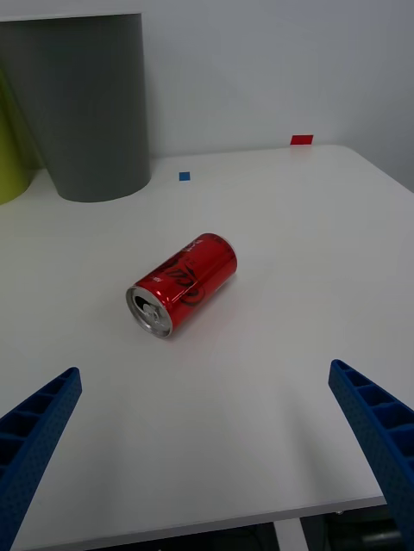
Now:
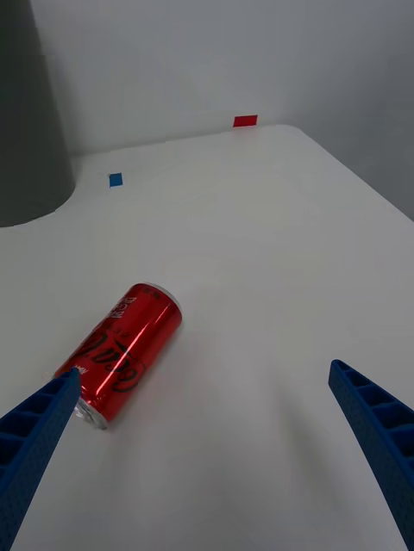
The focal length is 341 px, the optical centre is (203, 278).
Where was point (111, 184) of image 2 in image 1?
[180, 179]
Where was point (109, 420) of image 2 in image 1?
[173, 326]
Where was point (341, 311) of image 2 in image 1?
[378, 281]
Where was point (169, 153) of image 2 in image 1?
[232, 160]
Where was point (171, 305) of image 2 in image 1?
[230, 252]
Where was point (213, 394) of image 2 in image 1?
[259, 326]
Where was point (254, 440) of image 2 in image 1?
[291, 360]
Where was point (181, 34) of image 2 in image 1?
[254, 62]
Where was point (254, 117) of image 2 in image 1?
[310, 137]
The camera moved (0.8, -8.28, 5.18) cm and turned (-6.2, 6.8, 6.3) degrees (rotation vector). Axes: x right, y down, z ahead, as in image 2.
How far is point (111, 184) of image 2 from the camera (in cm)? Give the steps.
In image 1: (180, 179)
Lens distortion: small
Without the rotation = (180, 179) rotated by (6.2, -6.8, -6.3) degrees = (124, 141)
Disparity in y = 141 - 184 = -43 px
Pixels from centre = 141 - 278 = -137 px
Depth = (focal length * move down - pixels from centre * move ahead) / disparity = (341 * (-8.28) - (-137) * 5.18) / (-43) = (-2823.48 - (-709.66)) / (-43) = -2113.82 / (-43) = 49.2 cm
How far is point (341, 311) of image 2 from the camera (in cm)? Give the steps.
In image 1: (378, 281)
Lens distortion: small
Without the rotation = (378, 281) rotated by (6.2, -6.8, -6.3) degrees = (328, 229)
Disparity in y = 229 - 311 = -82 px
Pixels from centre = 229 - 278 = -49 px
Depth = (focal length * move down - pixels from centre * move ahead) / disparity = (341 * (-8.28) - (-49) * 5.18) / (-82) = (-2823.48 - (-253.82)) / (-82) = -2569.66 / (-82) = 31.3 cm
